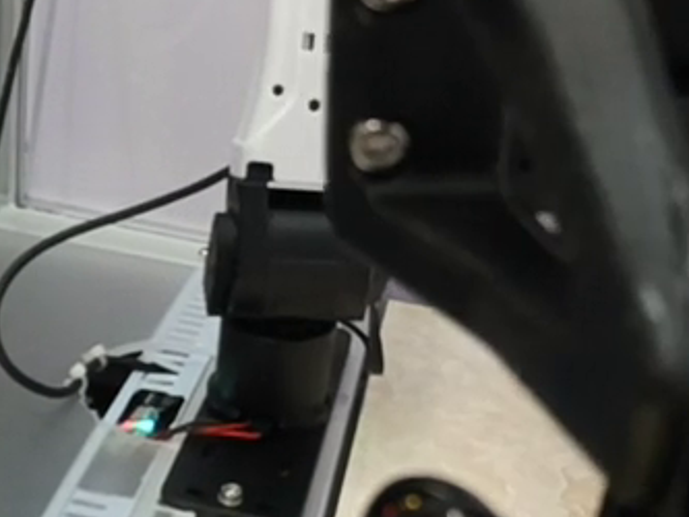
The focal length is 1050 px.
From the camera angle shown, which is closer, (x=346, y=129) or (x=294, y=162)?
(x=346, y=129)

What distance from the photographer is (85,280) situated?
2.320ft

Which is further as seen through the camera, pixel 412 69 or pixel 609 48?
pixel 412 69

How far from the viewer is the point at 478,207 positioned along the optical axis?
122 mm

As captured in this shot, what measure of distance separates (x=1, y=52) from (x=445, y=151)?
0.685 meters

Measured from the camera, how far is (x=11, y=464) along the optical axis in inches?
20.42

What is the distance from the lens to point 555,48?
0.080m

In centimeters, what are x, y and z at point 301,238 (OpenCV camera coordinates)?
(-2.0, -0.9, 49.3)

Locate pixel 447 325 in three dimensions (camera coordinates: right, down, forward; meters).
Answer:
(0.070, 0.046, 0.715)

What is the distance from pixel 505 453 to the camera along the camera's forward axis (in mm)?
587

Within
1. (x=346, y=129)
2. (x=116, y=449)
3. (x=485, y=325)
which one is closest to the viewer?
(x=485, y=325)

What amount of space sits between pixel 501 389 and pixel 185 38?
330mm

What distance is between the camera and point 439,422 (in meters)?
0.608

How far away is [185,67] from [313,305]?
0.991 ft

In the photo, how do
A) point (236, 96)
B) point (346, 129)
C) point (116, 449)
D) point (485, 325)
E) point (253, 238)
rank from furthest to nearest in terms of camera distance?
1. point (236, 96)
2. point (116, 449)
3. point (253, 238)
4. point (346, 129)
5. point (485, 325)

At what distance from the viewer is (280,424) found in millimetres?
558

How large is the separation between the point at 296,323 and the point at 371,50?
42.7 cm

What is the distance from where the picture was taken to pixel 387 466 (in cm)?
56.2

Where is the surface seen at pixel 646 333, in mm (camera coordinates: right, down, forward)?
(21, 5, 71)

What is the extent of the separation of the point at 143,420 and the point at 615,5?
0.519 meters

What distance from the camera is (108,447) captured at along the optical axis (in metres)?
0.543

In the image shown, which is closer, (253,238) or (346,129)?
(346,129)
